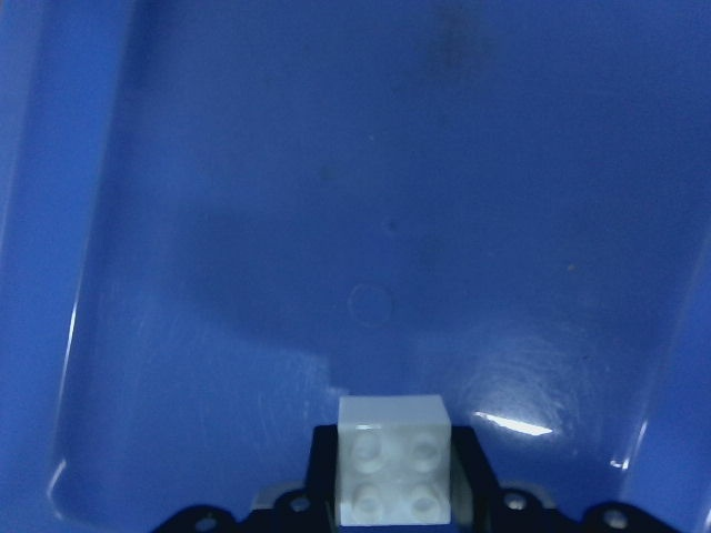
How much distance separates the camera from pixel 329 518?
0.109 m

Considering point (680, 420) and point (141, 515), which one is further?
point (141, 515)

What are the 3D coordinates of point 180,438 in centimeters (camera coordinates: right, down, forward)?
(-7.0, 6.7, 20.4)

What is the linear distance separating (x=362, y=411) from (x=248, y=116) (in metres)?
0.112

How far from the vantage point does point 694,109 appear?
0.181 metres

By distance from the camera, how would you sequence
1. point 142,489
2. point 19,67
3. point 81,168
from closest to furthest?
1. point 19,67
2. point 81,168
3. point 142,489

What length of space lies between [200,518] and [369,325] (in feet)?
0.334

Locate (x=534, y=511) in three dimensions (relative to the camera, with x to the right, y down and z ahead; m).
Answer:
(0.038, 0.052, 0.110)

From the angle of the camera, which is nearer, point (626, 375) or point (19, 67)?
point (19, 67)

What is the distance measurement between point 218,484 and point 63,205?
4.75 inches

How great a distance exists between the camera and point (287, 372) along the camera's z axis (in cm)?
19.9

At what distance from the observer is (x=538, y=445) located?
198mm

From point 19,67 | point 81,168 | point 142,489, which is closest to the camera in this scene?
point 19,67

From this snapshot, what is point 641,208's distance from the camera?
186mm

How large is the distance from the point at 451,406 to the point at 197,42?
0.164m

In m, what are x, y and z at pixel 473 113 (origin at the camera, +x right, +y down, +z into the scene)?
(0.041, -0.055, 0.184)

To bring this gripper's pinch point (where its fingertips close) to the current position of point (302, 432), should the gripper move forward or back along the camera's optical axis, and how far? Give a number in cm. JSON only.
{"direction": "forward", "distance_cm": 4.1}

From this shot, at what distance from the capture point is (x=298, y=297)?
19.5 centimetres

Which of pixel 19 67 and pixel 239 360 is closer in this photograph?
pixel 19 67

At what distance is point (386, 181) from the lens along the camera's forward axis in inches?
7.40

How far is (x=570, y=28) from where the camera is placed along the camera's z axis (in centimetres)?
17.9

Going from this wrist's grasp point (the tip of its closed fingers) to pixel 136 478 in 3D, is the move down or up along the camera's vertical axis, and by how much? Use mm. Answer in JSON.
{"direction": "down", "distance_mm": 27}

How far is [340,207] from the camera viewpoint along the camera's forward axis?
0.623 feet

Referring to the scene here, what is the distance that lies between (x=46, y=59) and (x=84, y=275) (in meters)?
0.078

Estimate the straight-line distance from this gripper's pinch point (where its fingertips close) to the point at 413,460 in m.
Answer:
0.010

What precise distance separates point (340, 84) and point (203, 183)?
0.062 meters

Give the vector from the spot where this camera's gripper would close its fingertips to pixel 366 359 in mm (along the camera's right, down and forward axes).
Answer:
(-10, -23, 36)
